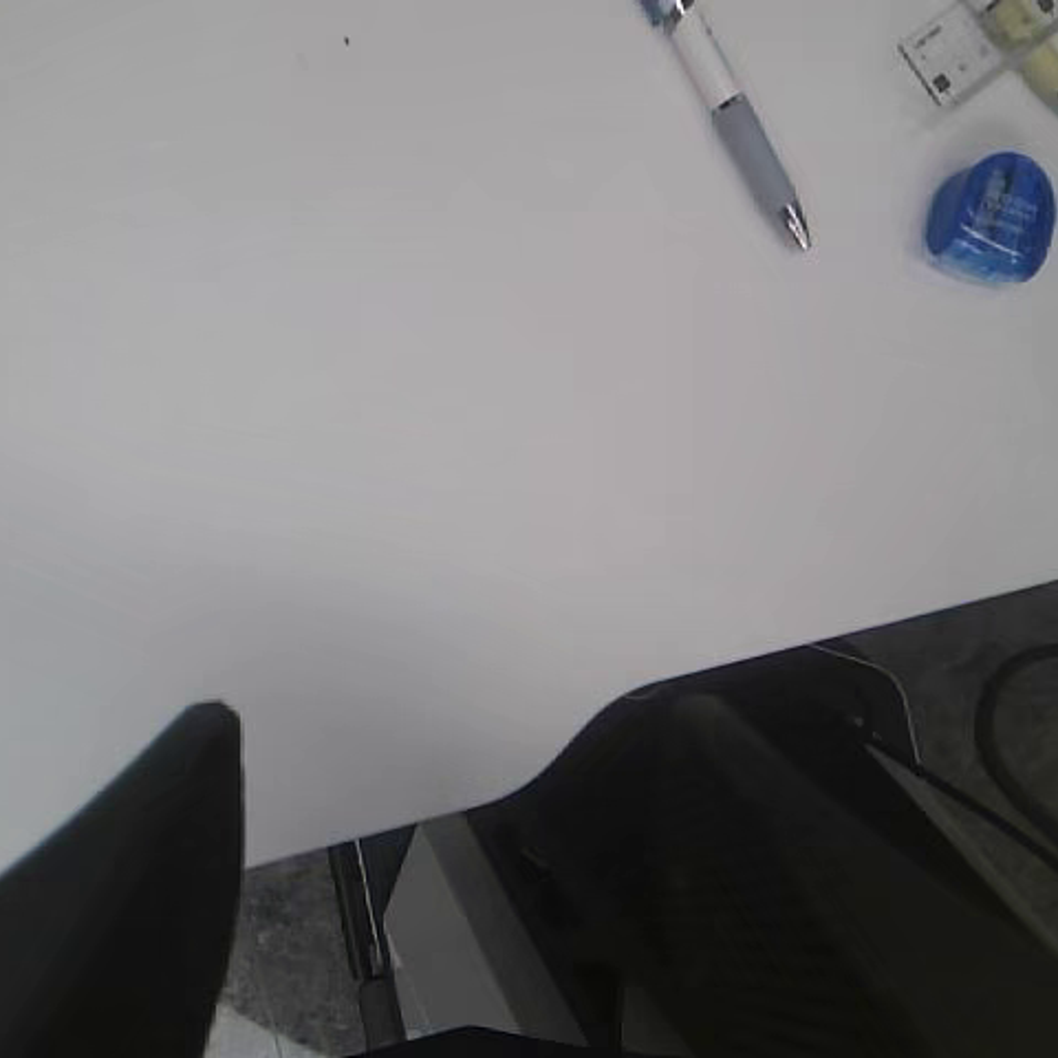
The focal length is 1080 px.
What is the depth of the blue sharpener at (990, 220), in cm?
34.9
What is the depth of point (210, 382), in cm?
34.2
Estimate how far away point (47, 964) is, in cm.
7.1
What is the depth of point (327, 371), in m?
0.347
